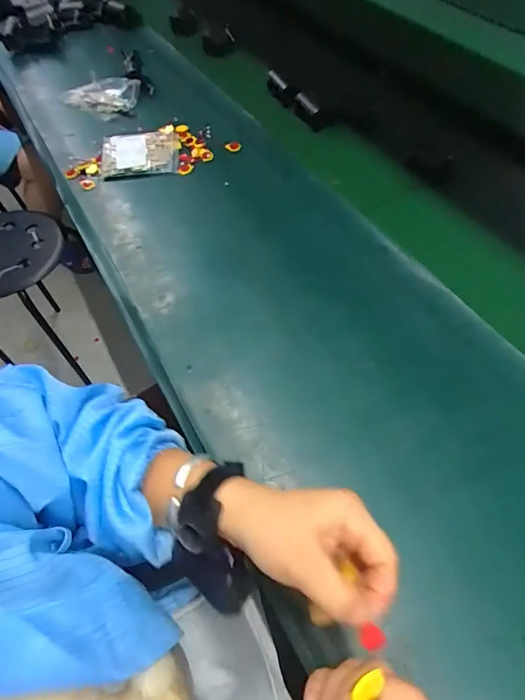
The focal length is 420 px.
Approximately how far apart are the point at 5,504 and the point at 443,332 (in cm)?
44.1

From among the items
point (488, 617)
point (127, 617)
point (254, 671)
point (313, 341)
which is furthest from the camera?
point (313, 341)

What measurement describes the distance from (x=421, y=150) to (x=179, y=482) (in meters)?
0.99

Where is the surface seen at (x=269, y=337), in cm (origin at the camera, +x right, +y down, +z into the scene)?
(0.9, -1.5, 50.8)

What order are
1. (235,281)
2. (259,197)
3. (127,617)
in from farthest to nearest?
(259,197)
(235,281)
(127,617)

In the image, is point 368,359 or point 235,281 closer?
point 368,359

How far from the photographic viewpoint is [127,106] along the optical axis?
2.835 feet

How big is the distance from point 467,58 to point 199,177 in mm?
648

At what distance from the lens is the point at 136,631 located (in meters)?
0.26

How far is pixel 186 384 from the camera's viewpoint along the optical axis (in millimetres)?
478

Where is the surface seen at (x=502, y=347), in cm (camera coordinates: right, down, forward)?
(26.7, -0.3, 46.7)

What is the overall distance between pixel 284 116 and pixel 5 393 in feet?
2.34

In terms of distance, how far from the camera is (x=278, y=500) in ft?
0.95

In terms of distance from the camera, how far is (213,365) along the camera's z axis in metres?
0.49

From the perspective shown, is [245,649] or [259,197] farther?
[259,197]

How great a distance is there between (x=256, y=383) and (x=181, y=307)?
0.16 m

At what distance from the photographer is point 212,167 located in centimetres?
71.5

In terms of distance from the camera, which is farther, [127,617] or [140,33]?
[140,33]

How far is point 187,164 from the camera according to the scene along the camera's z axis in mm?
715

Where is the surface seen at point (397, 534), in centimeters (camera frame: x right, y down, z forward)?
(12.5, 17.1, 38.9)

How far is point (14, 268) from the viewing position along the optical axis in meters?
1.08

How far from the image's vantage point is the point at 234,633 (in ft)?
1.34

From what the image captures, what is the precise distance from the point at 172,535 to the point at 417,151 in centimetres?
100.5
